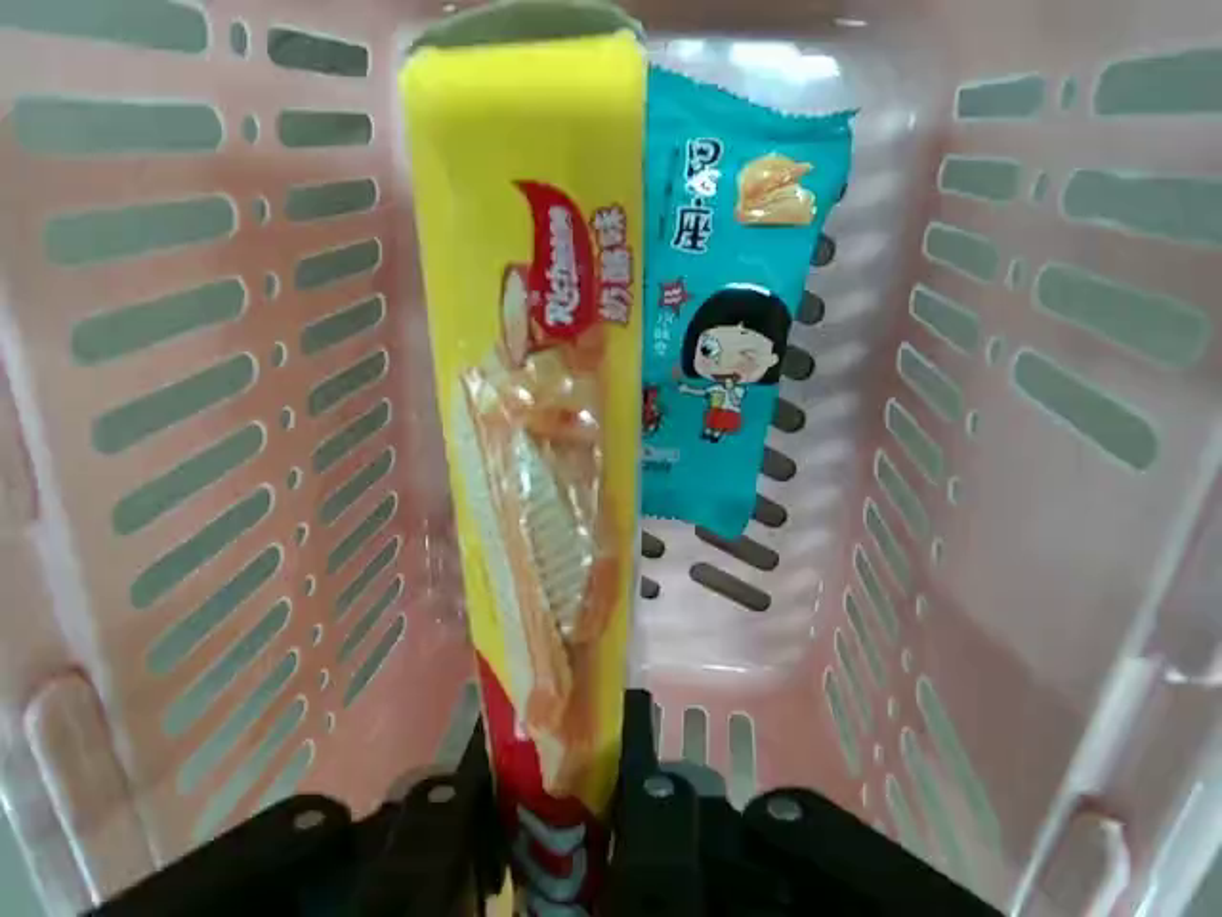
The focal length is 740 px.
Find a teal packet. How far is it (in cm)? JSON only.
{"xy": [745, 176], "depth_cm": 18.6}
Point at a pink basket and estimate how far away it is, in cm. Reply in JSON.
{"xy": [957, 631], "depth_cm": 16.7}
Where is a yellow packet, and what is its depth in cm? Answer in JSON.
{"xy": [524, 128], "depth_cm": 7.4}
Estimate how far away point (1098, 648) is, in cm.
11.8
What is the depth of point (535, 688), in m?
0.102
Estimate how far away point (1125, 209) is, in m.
0.119
